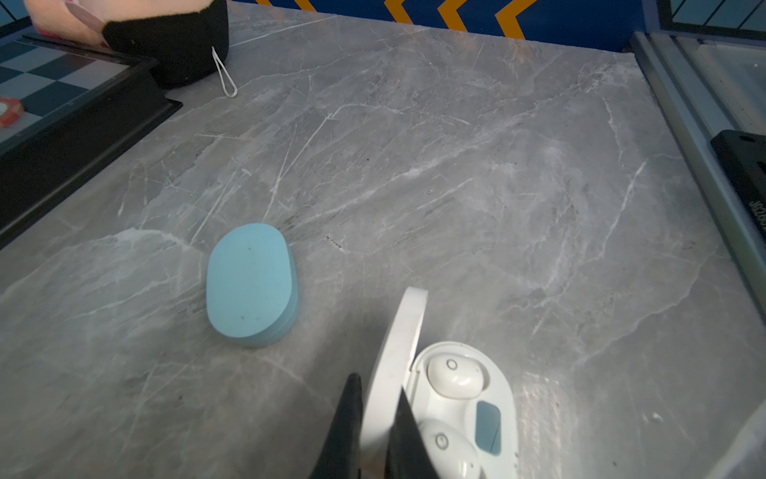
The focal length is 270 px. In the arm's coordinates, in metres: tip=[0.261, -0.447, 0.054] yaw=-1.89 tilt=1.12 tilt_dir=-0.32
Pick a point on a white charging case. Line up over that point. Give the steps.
White charging case: at (482, 418)
Going straight down, the gripper lands at: (371, 389)
Gap right in the image: about 0.040 m
Gap up in the image: about -0.008 m
Image right, in the arm's axes = (cos(yaw), sin(yaw)) = (cos(-1.89), sin(-1.89)) = (-0.314, -0.949)
Image up, in the arm's axes = (-sin(yaw), cos(yaw)) = (0.949, -0.314)
Move = gap right * image right + gap up * image up = 0.040 * (-0.314, -0.949) + (-0.008) * (0.949, -0.314) = (-0.020, -0.035) m
New position = tip + move = (0.261, -0.447) + (-0.020, -0.035) = (0.241, -0.482) m
Length of the move = sqrt((-0.020)^2 + (-0.035)^2) = 0.040 m
Already lined up (within 0.02 m)? 0.040 >= 0.02, so no
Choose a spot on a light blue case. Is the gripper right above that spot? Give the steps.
Light blue case: at (251, 266)
Going straight down, the gripper lands at: (371, 389)
Gap right in the image: about -0.060 m
Gap up in the image: about 0.053 m
Image right, in the arm's axes = (cos(yaw), sin(yaw)) = (cos(-1.89), sin(-1.89)) = (-0.314, -0.949)
Image up, in the arm's axes = (-sin(yaw), cos(yaw)) = (0.949, -0.314)
Move = gap right * image right + gap up * image up = -0.060 * (-0.314, -0.949) + 0.053 * (0.949, -0.314) = (0.069, 0.040) m
New position = tip + move = (0.261, -0.447) + (0.069, 0.040) = (0.330, -0.407) m
Length of the move = sqrt(0.069^2 + 0.040^2) = 0.080 m
Lined up (within 0.02 m)? 0.080 >= 0.02, so no
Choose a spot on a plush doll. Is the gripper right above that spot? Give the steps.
Plush doll: at (176, 32)
Going straight down, the gripper lands at: (371, 389)
Gap right in the image: about -0.164 m
Gap up in the image: about 0.250 m
Image right, in the arm's axes = (cos(yaw), sin(yaw)) = (cos(-1.89), sin(-1.89)) = (-0.314, -0.949)
Image up, in the arm's axes = (-sin(yaw), cos(yaw)) = (0.949, -0.314)
Move = gap right * image right + gap up * image up = -0.164 * (-0.314, -0.949) + 0.250 * (0.949, -0.314) = (0.289, 0.077) m
New position = tip + move = (0.261, -0.447) + (0.289, 0.077) = (0.550, -0.370) m
Length of the move = sqrt(0.289^2 + 0.077^2) = 0.299 m
Lined up (within 0.02 m)? 0.299 >= 0.02, so no
